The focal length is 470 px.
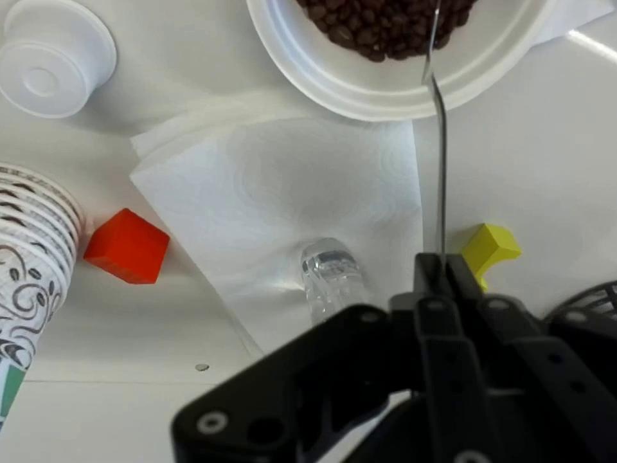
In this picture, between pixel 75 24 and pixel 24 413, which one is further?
pixel 24 413

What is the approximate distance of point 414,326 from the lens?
4.54 inches

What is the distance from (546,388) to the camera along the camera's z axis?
0.085 m

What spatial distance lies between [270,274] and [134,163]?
0.462ft

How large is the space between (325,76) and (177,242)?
0.578 ft

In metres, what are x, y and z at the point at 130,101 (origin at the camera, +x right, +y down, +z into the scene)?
(-0.103, -0.076, 0.287)

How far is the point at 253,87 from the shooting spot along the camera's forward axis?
29.1 cm

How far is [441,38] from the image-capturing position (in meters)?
0.274

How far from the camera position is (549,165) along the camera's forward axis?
368mm

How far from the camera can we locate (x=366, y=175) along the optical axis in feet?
1.060

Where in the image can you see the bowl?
[380, 103]

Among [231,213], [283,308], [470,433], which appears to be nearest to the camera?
[470,433]

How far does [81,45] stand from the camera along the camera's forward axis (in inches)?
9.25

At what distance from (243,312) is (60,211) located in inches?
6.86

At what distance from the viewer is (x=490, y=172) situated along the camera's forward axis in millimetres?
364

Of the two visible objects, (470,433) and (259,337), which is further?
(259,337)

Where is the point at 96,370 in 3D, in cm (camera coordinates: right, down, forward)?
(-20.1, 13.2, 47.1)

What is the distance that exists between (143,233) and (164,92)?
108 mm
